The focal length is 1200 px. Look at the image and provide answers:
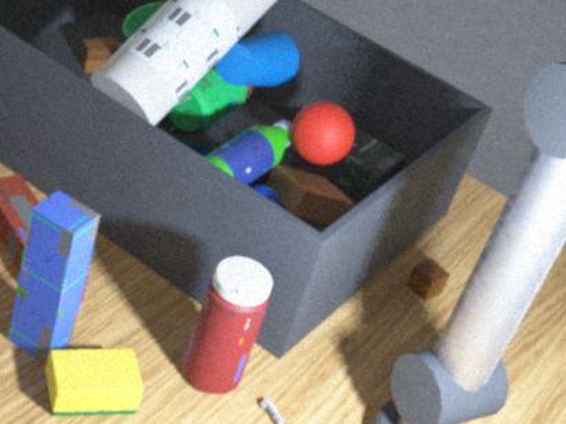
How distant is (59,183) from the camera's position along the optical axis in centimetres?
138.4

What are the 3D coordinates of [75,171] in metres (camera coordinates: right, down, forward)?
(-0.237, -0.046, 1.361)

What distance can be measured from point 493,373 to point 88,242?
40.5cm

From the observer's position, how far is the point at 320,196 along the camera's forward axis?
1373mm

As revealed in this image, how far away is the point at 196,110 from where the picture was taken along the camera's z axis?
1.450 m

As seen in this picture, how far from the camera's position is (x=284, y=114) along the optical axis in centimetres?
166.7

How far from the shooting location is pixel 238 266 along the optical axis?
46.32 inches

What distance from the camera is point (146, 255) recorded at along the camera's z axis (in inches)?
53.15

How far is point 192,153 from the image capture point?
49.39 inches

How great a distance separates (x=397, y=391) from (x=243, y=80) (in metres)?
0.422

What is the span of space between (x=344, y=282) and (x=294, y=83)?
1.260 feet

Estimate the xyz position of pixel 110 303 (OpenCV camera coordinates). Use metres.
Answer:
(-0.186, 0.099, 1.295)

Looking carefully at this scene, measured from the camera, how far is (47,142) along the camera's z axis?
1.368 meters
